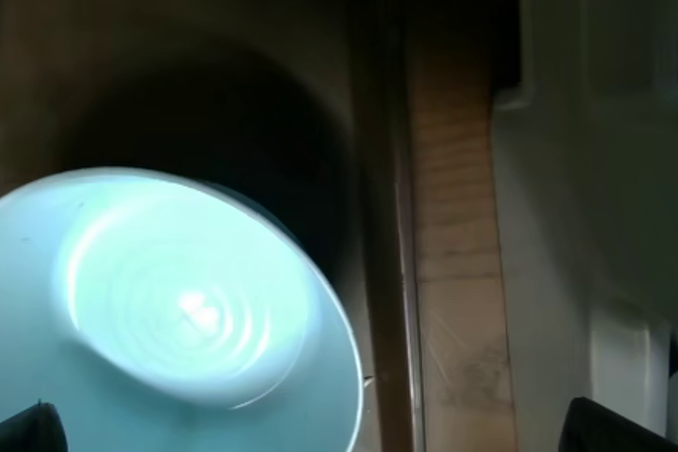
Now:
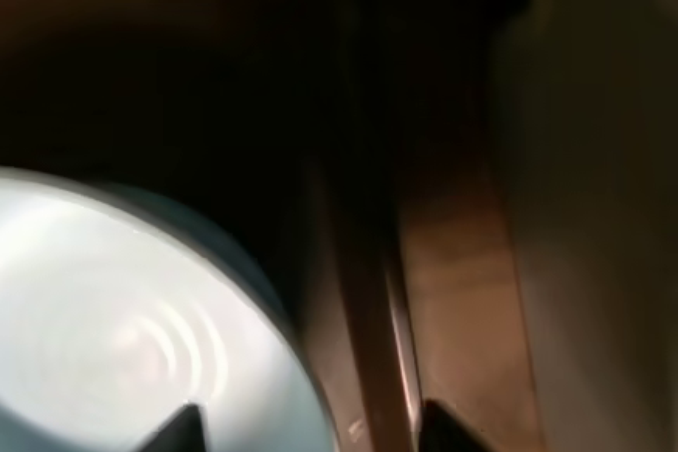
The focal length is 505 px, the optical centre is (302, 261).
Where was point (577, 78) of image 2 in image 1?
[547, 138]
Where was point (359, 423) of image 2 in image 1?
[371, 379]
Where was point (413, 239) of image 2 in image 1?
[424, 236]
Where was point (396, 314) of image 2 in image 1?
[407, 297]
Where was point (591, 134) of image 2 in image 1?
[554, 177]
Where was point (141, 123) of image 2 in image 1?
[226, 135]
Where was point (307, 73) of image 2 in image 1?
[356, 109]
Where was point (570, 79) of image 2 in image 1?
[543, 138]
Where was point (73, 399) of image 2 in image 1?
[146, 345]
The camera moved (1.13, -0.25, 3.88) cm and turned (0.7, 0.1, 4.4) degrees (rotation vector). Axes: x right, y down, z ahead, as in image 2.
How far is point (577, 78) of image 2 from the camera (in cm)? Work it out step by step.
Same point in image 1: (547, 138)
Lens distortion: small
Corrected for the turn = (547, 138) rotated by (-0.7, -0.1, -4.4) degrees = (535, 126)
Shift in y = 126 − 78 = 48 px
Pixels from centre = 126 − 261 = -135 px
Depth = (focal length × move down − pixels from centre × move ahead) ÷ shift = (505 × (-0.25) − (-135) × 3.88) ÷ 48 = (-126.25 − (-523.8)) ÷ 48 = 397.55 ÷ 48 = 8.3 cm
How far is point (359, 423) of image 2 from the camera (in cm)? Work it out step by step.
Same point in image 1: (371, 379)
Lens distortion: small
Corrected for the turn = (371, 379) rotated by (-0.7, -0.1, -4.4) degrees = (379, 380)
Shift in y = 380 − 423 = -43 px
Pixels from centre = 380 − 261 = 119 px
Depth = (focal length × move down − pixels from centre × move ahead) ÷ shift = (505 × (-0.25) − 119 × 3.88) ÷ (-43) = (-126.25 − 461.72) ÷ (-43) = -587.97 ÷ (-43) = 13.7 cm
